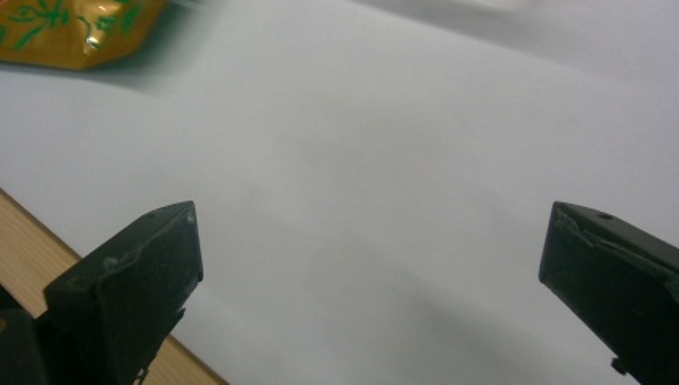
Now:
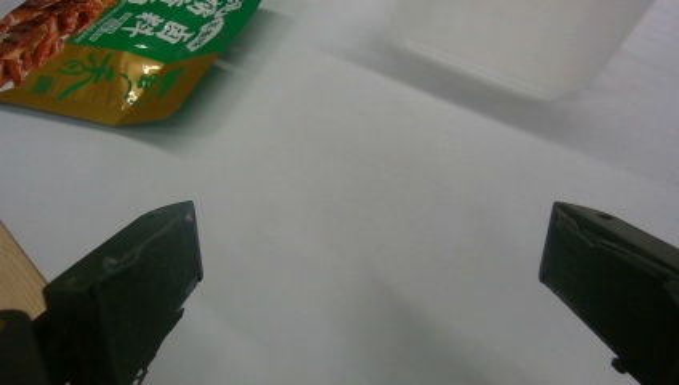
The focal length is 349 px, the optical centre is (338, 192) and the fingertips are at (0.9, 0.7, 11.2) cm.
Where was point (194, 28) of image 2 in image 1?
out of view
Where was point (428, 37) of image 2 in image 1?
out of view
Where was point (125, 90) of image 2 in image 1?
[85, 33]
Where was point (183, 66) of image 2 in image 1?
[140, 4]
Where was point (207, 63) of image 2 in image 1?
[162, 0]
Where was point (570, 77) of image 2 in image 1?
out of view
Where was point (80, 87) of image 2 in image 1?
[36, 34]
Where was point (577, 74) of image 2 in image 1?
out of view
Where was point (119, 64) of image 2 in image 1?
[73, 6]
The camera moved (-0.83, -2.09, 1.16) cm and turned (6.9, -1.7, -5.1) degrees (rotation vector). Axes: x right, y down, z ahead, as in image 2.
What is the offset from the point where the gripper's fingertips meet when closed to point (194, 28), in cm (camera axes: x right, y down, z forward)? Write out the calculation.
In image 1: out of view, so can't triangulate
Depth by eye: about 25.3 cm
Right of the camera = (x - centre x) * depth / focal length = (194 - 338) * 25.3 / 349 = -10.4 cm
Down from the camera = (y - centre y) * depth / focal length = (28 - 192) * 25.3 / 349 = -11.9 cm
Offset = (right, down, depth) - fingertips = (-10.4, -11.9, 25.3) - (0.9, 0.7, 11.2) = (-11.3, -12.6, 14.1) cm
Would closing now pinch that exact spot? no
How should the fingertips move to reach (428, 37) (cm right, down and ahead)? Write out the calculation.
In image 1: out of view, so can't triangulate
Depth by eye: about 23.5 cm
Right of the camera = (x - centre x) * depth / focal length = (428 - 338) * 23.5 / 349 = 6.1 cm
Down from the camera = (y - centre y) * depth / focal length = (37 - 192) * 23.5 / 349 = -10.4 cm
Offset = (right, down, depth) - fingertips = (6.1, -10.4, 23.5) - (0.9, 0.7, 11.2) = (5.2, -11.1, 12.3) cm
Would closing now pinch that exact spot? no
